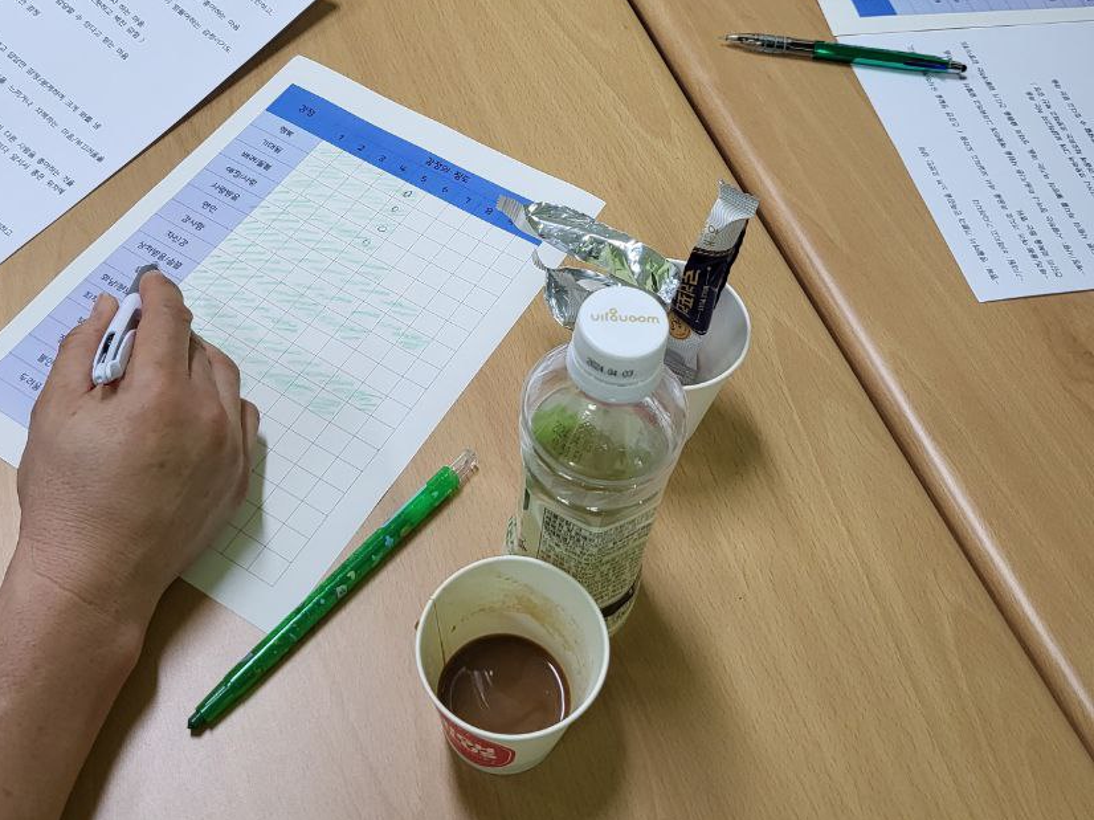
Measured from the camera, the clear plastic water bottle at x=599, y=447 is 46 cm away.
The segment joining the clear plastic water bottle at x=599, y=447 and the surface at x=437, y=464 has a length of 10 cm.
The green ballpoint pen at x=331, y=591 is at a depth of 50 cm.
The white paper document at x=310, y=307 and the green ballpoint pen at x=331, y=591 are 13 cm apart.
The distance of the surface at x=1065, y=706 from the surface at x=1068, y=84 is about 33 cm.
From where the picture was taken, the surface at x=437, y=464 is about 54 cm away.
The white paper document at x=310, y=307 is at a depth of 58 cm.
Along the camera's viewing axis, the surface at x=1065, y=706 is 50 cm out.
